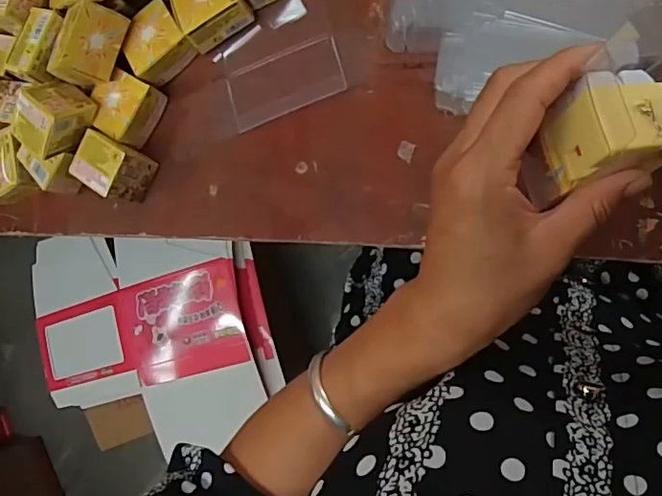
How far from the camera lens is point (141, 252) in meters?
0.933

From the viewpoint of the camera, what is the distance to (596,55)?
241 mm

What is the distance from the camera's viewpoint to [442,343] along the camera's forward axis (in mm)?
278

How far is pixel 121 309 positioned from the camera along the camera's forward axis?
0.926 m

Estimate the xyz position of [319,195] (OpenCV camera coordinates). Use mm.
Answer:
(-9, -37, 426)

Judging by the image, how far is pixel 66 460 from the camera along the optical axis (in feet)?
3.978

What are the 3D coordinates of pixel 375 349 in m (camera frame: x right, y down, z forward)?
(0.022, 0.052, 0.302)

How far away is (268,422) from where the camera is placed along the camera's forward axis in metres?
0.350

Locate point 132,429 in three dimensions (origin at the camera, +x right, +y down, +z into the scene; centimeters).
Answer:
(-36.9, 29.7, 97.3)

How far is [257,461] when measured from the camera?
34.4 centimetres

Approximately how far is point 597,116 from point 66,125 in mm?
359

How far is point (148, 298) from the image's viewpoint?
91.3 centimetres

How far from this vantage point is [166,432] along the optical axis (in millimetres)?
920

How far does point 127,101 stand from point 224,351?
1.722ft
